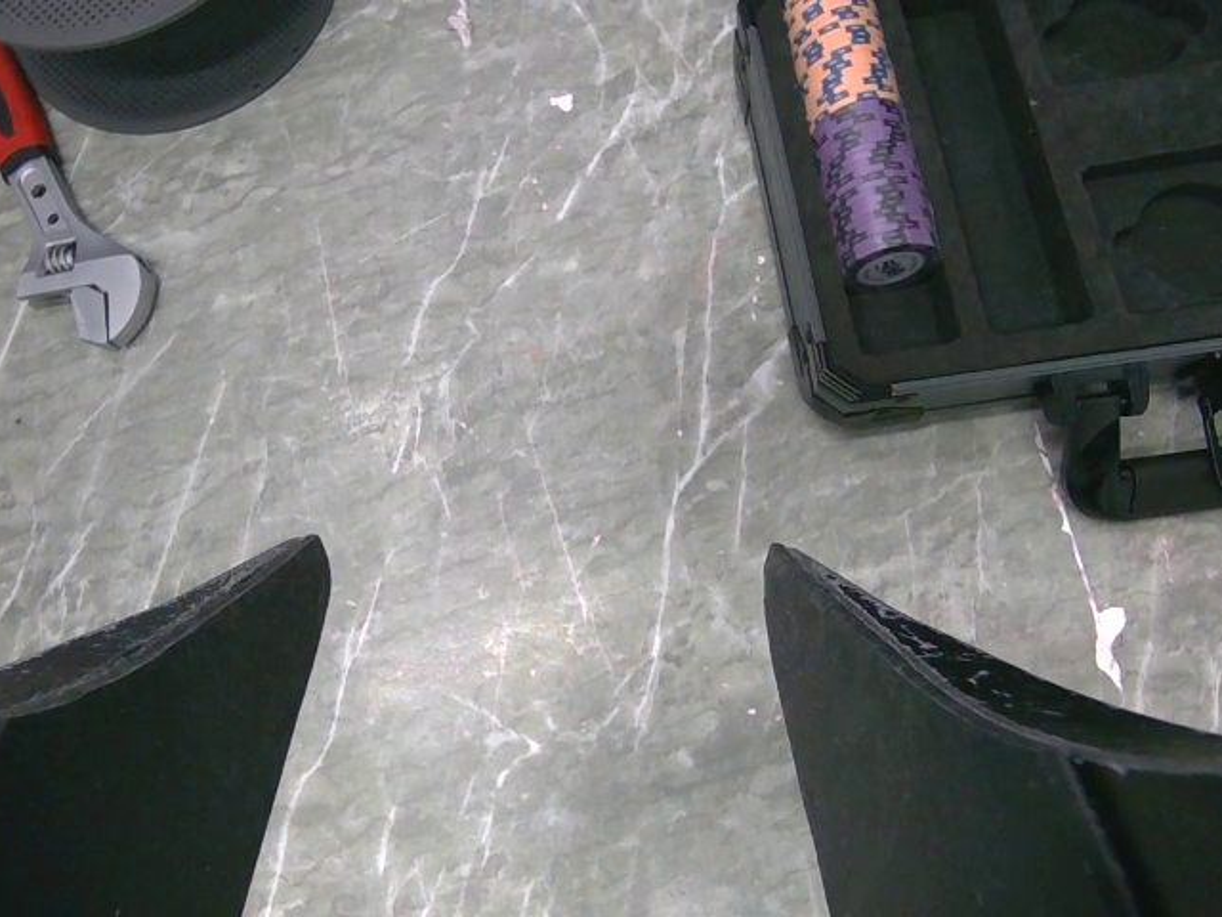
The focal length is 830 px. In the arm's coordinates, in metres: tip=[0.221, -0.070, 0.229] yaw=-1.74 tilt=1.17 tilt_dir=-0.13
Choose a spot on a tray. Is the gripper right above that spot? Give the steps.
Tray: pixel (1148, 134)
Spot straight below the gripper: (599, 644)
Offset right in the image ≈ 0.229 m
Offset up in the image ≈ 0.203 m
Image right, in the arm's axes = (cos(yaw), sin(yaw)) = (cos(-1.74), sin(-1.74)) = (-0.168, -0.986)
Image up, in the arm's axes = (-sin(yaw), cos(yaw)) = (0.986, -0.168)
Move = offset right · image right + offset up · image up = 0.229 · (-0.168, -0.986) + 0.203 · (0.986, -0.168) = (0.162, -0.260) m
Goal = tip + move = (0.221, -0.070) + (0.162, -0.260) = (0.383, -0.330) m
Length of the move = √(0.162² + (-0.260)²) = 0.306 m
Lined up (within 0.02 m)? 0.306 ≥ 0.02, so no
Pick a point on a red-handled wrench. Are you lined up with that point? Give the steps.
Red-handled wrench: pixel (81, 266)
Spot straight below the gripper: (599, 644)
Offset right in the image ≈ -0.267 m
Offset up in the image ≈ 0.186 m
Image right, in the arm's axes = (cos(yaw), sin(yaw)) = (cos(-1.74), sin(-1.74)) = (-0.168, -0.986)
Image up, in the arm's axes = (-sin(yaw), cos(yaw)) = (0.986, -0.168)
Move = offset right · image right + offset up · image up = -0.267 · (-0.168, -0.986) + 0.186 · (0.986, -0.168) = (0.228, 0.232) m
Goal = tip + move = (0.221, -0.070) + (0.228, 0.232) = (0.449, 0.162) m
Length of the move = √(0.228² + 0.232²) = 0.325 m
Lined up (within 0.02 m)? 0.325 ≥ 0.02, so no
